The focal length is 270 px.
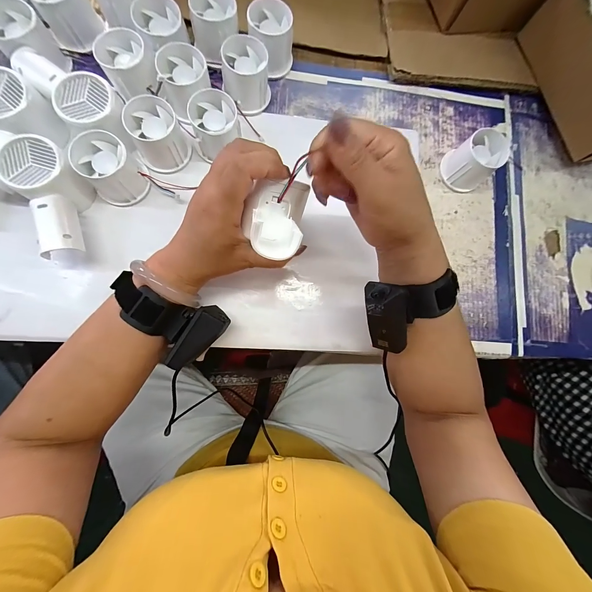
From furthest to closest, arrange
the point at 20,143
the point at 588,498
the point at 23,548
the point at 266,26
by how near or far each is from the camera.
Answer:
the point at 588,498 → the point at 266,26 → the point at 20,143 → the point at 23,548

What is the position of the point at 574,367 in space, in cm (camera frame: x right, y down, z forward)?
(56.7, 14.6, 54.6)

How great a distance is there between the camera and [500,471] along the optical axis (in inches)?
9.11

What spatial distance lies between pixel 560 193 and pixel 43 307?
0.667 m

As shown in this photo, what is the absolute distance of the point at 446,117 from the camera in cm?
36.6

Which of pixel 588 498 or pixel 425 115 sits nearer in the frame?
pixel 425 115

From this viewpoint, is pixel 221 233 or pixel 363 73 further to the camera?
pixel 363 73

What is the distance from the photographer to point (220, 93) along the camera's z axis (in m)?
0.285

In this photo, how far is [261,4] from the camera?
30.5cm

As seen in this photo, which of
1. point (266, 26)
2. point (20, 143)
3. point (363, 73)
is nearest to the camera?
point (20, 143)

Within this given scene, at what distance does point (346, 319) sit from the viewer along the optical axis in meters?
0.317

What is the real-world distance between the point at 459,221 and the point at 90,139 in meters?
0.432

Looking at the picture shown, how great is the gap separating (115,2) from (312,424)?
1.950 ft

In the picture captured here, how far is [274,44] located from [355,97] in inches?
4.62

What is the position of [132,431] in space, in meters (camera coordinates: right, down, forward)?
(-0.256, 0.212, 0.420)

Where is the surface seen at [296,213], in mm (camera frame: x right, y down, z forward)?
(0, -75, 242)

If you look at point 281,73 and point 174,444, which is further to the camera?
point 174,444

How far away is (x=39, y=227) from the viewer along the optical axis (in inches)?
9.94

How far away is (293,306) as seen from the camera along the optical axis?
31.5 centimetres

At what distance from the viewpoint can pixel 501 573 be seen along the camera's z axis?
0.167 m

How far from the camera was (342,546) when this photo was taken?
0.642 feet

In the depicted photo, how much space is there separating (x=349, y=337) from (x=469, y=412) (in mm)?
141

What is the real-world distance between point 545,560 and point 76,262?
0.470 metres
